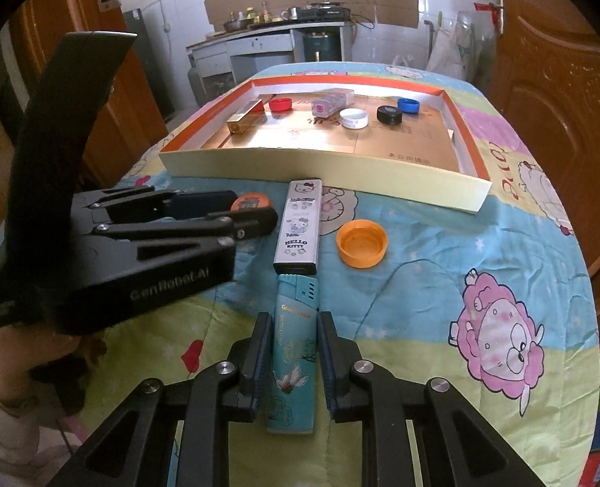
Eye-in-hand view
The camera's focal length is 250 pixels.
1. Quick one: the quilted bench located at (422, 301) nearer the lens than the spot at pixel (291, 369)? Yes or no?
No.
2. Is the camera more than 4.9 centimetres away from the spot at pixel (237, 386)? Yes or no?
Yes.
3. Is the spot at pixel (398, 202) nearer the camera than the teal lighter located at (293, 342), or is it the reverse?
The teal lighter located at (293, 342).
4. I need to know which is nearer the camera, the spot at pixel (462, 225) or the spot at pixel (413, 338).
The spot at pixel (413, 338).
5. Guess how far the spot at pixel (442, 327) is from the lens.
11.4 centimetres.
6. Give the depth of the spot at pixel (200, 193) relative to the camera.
16.0 centimetres.
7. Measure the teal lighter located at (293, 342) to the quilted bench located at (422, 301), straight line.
7.5 centimetres.
